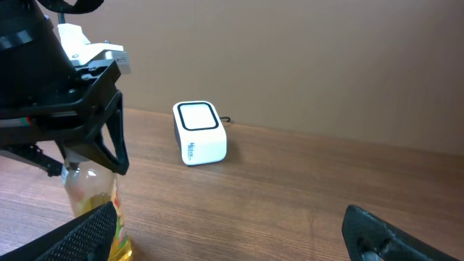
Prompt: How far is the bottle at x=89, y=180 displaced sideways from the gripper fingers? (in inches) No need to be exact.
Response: left: 4 in

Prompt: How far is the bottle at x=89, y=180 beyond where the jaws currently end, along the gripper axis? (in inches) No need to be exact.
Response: 3 in

